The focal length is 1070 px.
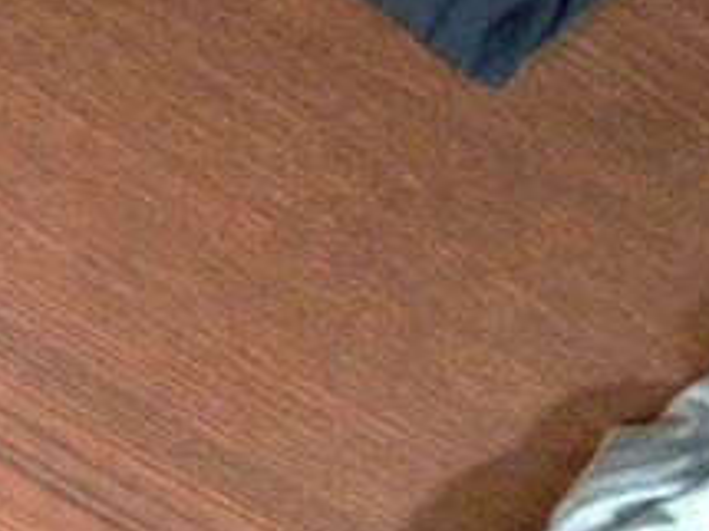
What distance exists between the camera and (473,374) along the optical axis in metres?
0.281

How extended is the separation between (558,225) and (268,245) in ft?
0.243

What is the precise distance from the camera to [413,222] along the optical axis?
0.274 meters

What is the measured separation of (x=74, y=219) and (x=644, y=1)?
15.5 cm

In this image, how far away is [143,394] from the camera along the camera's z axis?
0.928 ft

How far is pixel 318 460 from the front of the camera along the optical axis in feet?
0.935

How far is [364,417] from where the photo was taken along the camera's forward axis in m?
0.283

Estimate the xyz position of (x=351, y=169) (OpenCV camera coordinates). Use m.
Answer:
(-0.001, -0.025, 0.272)

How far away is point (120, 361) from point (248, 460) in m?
0.043

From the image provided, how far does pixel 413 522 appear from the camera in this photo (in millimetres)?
287

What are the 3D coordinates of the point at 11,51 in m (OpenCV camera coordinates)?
(-0.088, -0.055, 0.268)

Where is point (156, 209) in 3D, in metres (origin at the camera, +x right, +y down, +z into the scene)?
(-0.051, -0.015, 0.275)

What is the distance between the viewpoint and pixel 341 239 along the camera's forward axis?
275 millimetres

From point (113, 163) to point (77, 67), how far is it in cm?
2.6

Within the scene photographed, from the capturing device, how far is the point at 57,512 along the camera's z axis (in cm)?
28.9

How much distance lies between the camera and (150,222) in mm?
275

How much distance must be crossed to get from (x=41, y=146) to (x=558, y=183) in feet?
0.435

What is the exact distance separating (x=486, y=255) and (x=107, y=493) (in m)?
0.118
